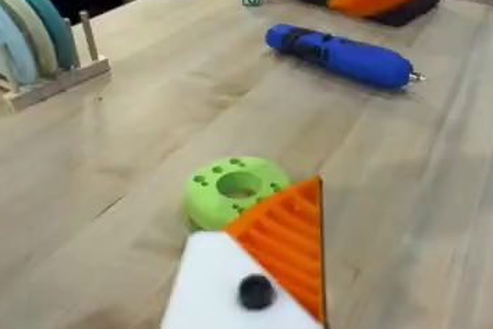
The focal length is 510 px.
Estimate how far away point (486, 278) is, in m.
0.379
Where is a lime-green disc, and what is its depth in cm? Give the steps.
Location: (231, 184)
Edge pixels: (187, 213), (268, 161)
Span in the image = √((268 - 187)² + (213 - 161)²) = 96 px
True span ≈ 8.5 cm
Depth = focal length · true span / span in the image = 510 · 8.5 / 96 = 45.2 cm
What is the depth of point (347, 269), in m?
0.378
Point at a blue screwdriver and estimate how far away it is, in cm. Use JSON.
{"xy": [364, 62], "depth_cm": 60.3}
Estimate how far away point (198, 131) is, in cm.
52.0
